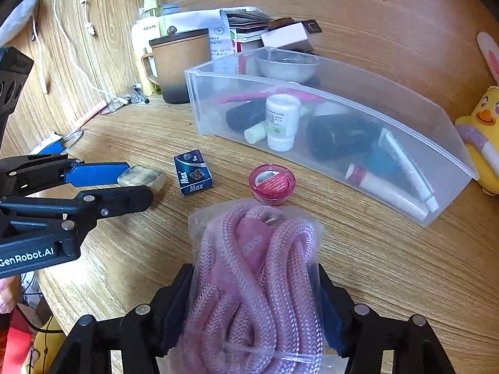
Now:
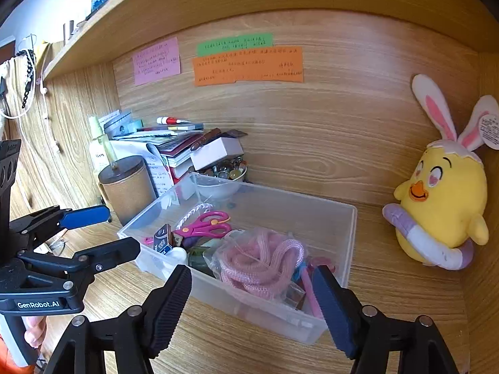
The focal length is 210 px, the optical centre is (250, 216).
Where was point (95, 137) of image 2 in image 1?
[147, 9]
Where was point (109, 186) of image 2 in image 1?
[164, 47]
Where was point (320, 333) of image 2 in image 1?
[452, 198]
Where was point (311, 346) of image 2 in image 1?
[424, 229]
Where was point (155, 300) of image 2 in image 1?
on the gripper
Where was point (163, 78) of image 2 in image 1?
out of view
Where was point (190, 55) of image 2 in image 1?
out of view
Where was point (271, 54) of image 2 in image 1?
out of view
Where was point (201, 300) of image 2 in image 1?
[295, 161]
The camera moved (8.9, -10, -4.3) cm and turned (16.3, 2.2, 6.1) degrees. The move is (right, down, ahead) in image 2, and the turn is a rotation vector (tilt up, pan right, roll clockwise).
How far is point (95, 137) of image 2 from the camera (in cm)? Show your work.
In image 1: (147, 9)
Lens distortion: too large to triangulate
Depth ≈ 29.3 cm
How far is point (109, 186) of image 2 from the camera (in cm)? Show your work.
In image 1: (164, 47)
Lens distortion: too large to triangulate
Depth ≈ 28.6 cm
